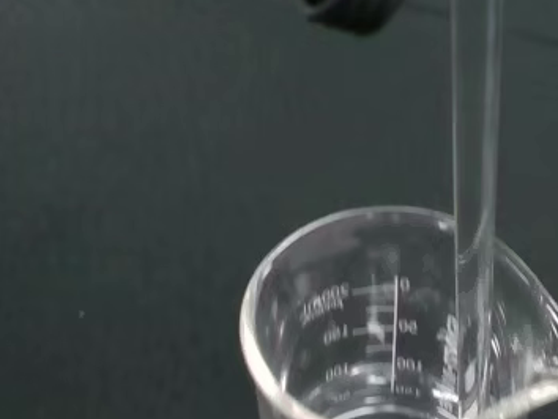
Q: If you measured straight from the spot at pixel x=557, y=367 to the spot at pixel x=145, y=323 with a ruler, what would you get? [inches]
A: roughly 6.6 inches
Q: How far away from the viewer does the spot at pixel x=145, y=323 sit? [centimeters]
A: roughly 33.5 centimeters
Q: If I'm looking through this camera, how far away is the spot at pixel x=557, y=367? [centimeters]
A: roughly 20.4 centimeters
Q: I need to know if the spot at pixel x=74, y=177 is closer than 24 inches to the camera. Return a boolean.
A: true
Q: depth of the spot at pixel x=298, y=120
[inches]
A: roughly 16.1 inches
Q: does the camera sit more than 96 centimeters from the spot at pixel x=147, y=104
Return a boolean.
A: false
